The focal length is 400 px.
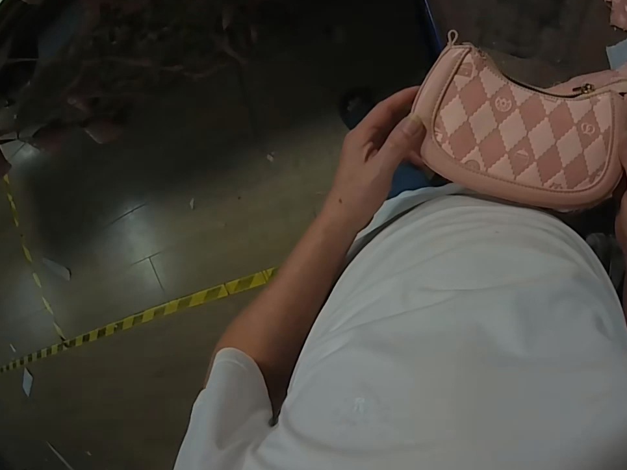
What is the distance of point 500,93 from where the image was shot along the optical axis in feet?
0.981

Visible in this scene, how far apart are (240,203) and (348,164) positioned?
110.0cm

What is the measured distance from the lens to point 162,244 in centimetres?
158.3

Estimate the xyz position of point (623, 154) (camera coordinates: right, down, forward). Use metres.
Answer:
(0.262, -0.078, 0.265)

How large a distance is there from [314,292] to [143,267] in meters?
1.522

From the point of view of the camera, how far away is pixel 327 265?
0.373 metres

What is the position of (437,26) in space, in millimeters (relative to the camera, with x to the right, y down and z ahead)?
(216, -417, 681)

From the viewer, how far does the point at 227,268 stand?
1539 mm

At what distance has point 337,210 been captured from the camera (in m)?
0.363

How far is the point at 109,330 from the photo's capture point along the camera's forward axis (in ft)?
5.991

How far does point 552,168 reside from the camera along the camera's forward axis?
0.299 m

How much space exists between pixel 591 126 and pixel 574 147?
2.5 cm

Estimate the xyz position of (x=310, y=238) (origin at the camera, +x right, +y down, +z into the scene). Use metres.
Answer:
(-0.003, 0.003, 0.372)

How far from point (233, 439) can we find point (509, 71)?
0.746 m

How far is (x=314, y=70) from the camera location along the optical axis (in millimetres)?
1249

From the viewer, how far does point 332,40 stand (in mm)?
1233
